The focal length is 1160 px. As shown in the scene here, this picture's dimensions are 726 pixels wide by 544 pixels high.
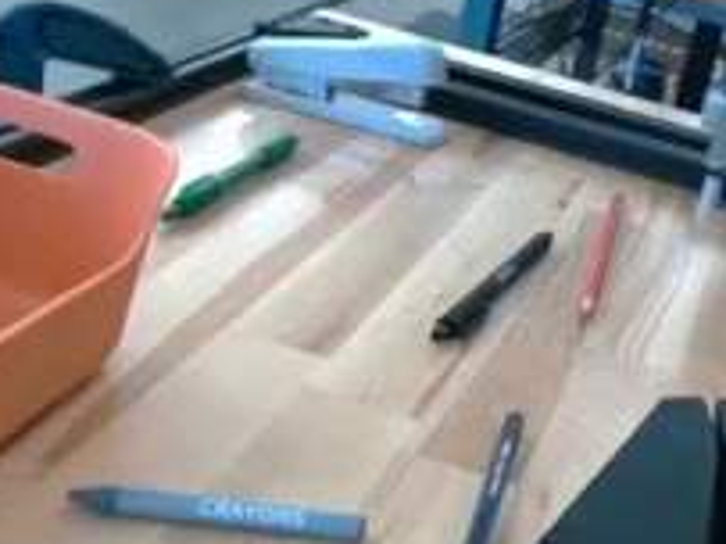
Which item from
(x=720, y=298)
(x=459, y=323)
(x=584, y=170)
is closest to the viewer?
(x=459, y=323)

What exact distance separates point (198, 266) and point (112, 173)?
95 mm

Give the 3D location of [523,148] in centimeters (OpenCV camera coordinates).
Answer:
(10.6, -8.0, 75.2)

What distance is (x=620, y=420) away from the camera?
1.501 feet

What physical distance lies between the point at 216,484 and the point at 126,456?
31mm

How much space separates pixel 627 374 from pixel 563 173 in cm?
24.7

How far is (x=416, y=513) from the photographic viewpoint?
0.389 m

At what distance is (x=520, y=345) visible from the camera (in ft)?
1.654

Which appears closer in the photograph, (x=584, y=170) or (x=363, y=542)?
(x=363, y=542)

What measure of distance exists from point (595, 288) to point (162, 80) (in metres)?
0.284

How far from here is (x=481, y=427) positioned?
0.442 meters

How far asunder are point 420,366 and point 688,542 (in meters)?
0.406

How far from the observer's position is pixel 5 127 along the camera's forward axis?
0.482 meters

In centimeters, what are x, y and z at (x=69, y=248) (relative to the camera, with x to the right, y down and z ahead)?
(-10.4, -0.9, 45.9)

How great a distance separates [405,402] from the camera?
1.483ft

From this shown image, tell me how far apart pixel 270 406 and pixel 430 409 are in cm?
5.9

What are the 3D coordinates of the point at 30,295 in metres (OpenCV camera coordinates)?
(-0.120, 0.009, 0.471)

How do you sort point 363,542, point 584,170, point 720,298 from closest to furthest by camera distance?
1. point 363,542
2. point 720,298
3. point 584,170

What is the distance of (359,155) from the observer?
688 mm

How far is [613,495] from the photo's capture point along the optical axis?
0.262 feet

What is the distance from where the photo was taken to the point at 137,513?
0.372 metres

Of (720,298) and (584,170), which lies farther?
(584,170)
